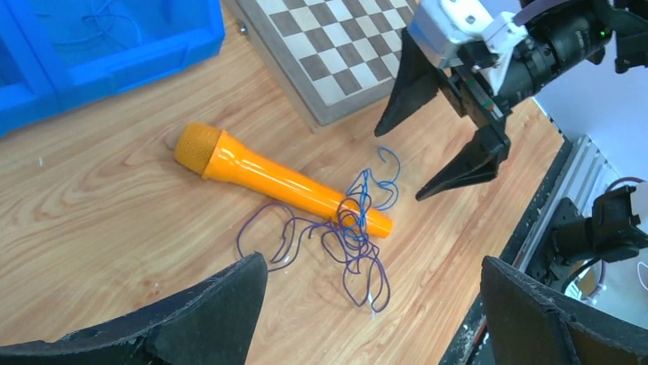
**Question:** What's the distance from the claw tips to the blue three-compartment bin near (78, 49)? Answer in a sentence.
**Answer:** The separation between the fingertips and the blue three-compartment bin near (78, 49) measures 0.375 meters.

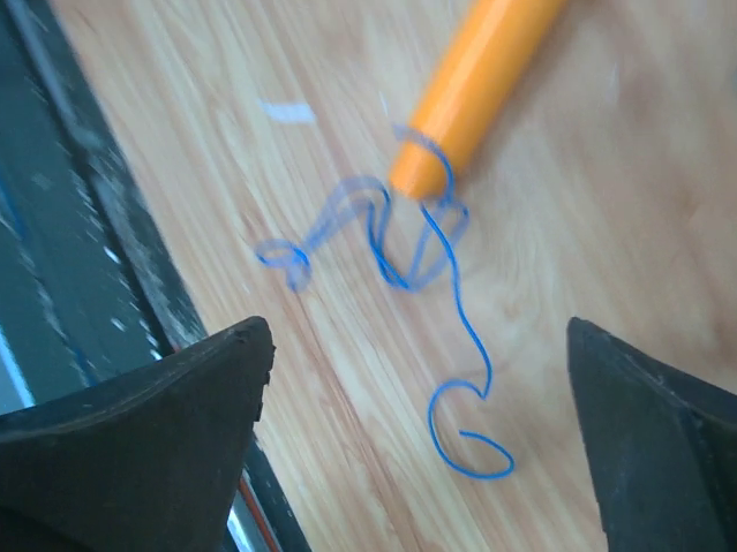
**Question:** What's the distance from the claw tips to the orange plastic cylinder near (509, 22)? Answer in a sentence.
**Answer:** The separation between the fingertips and the orange plastic cylinder near (509, 22) measures 0.129 meters.

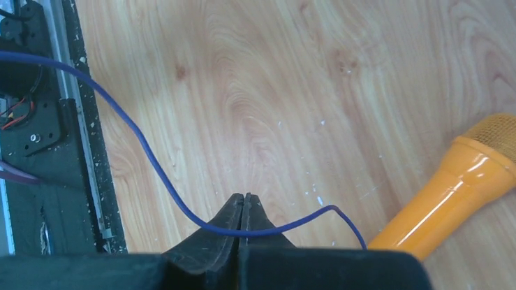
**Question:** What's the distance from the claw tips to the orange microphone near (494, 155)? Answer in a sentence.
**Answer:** The separation between the fingertips and the orange microphone near (494, 155) measures 0.166 meters.

